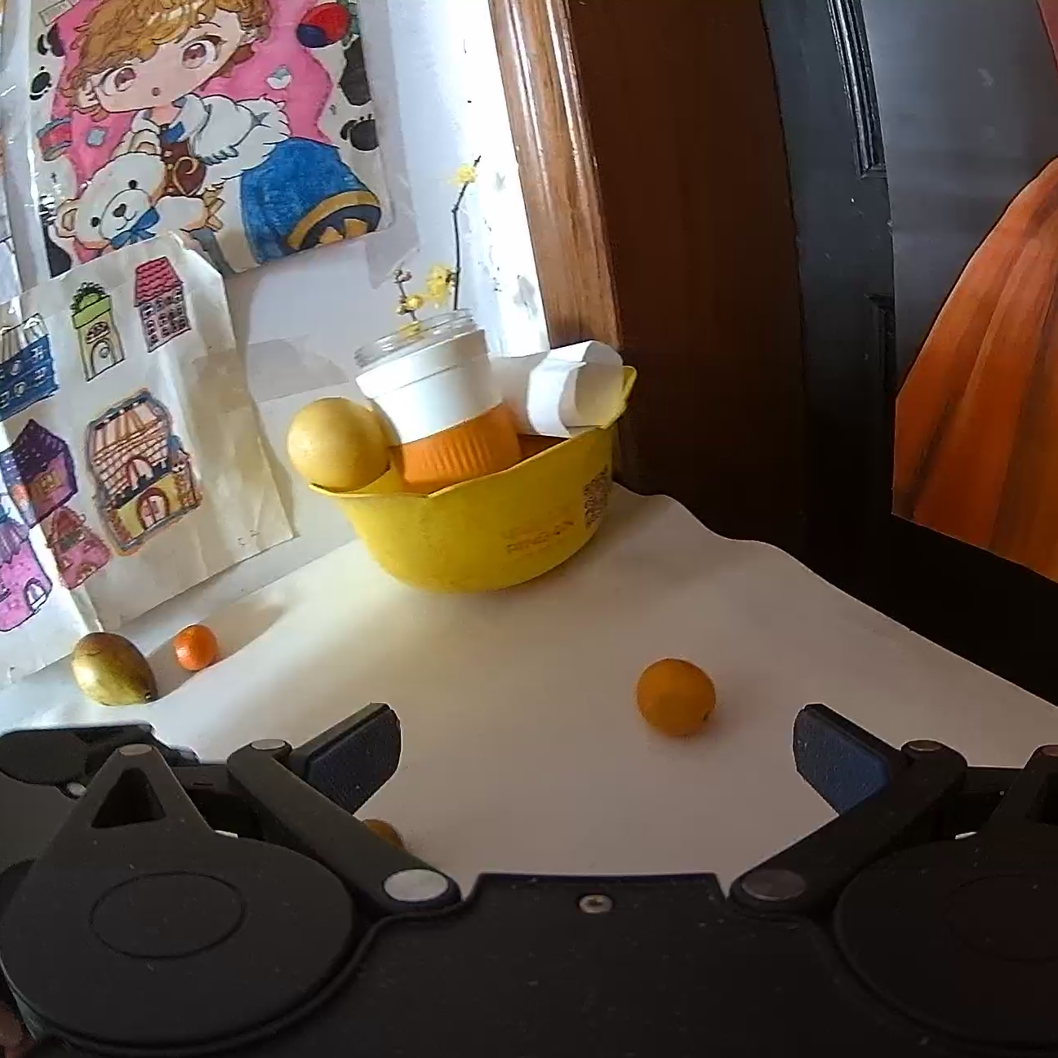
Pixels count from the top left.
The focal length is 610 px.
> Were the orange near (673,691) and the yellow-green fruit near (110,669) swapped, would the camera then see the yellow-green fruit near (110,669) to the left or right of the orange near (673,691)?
right
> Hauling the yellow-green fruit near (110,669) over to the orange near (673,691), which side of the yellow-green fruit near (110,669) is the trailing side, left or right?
left
